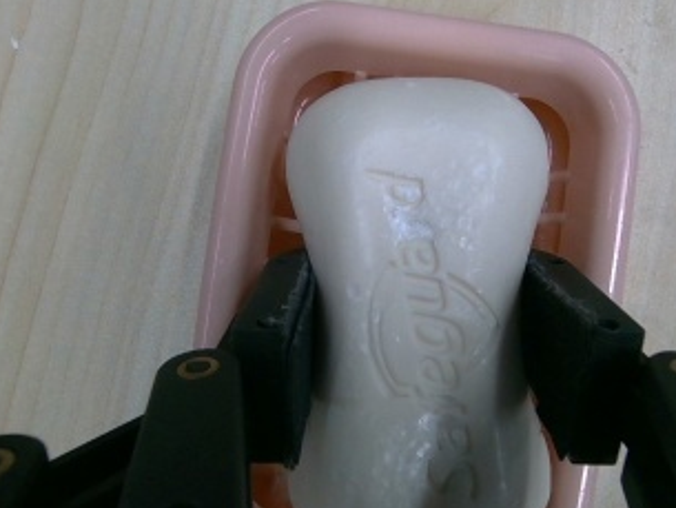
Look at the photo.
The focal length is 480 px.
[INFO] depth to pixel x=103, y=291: 5.2 inches
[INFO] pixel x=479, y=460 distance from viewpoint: 2.7 inches
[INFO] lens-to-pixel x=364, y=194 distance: 2.9 inches
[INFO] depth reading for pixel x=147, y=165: 5.2 inches
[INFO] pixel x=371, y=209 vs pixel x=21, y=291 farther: Pixel x=21, y=291
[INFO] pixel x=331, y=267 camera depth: 3.0 inches
